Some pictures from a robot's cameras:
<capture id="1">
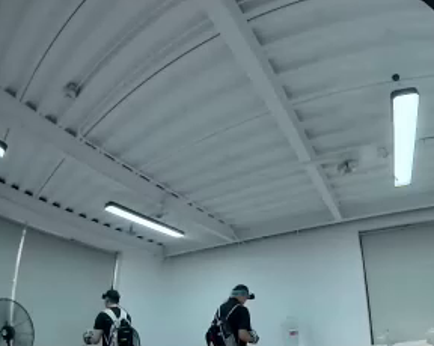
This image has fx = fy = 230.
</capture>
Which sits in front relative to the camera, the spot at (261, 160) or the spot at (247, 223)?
The spot at (261, 160)
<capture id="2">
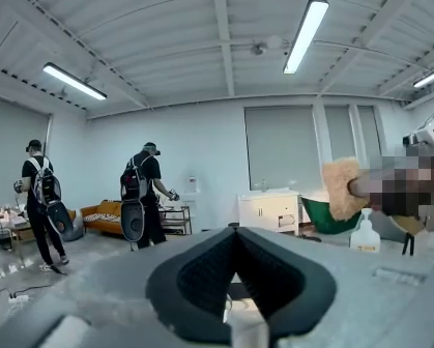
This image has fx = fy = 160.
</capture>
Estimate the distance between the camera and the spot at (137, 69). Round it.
6 ft
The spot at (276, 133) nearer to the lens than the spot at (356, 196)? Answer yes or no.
No
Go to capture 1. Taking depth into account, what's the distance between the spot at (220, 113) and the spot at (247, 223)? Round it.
7 ft
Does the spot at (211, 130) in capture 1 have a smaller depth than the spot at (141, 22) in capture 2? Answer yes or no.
No
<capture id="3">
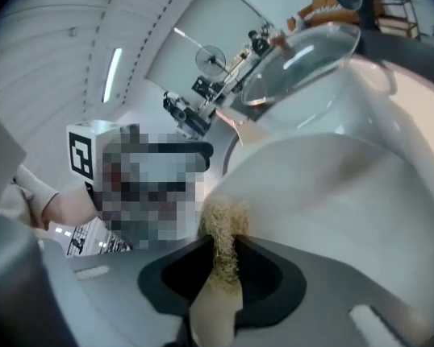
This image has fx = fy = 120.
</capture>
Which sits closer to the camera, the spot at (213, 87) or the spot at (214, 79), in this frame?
The spot at (213, 87)
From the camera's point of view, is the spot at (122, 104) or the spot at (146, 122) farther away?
The spot at (146, 122)
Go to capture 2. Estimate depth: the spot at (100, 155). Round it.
10 ft
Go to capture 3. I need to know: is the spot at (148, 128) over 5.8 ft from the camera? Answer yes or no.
Yes
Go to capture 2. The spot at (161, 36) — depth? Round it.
4 ft
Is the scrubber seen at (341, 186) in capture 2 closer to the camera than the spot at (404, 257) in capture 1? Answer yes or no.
Yes
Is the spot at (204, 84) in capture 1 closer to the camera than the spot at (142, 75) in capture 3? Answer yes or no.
Yes
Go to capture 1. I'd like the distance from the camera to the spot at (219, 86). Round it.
6 ft
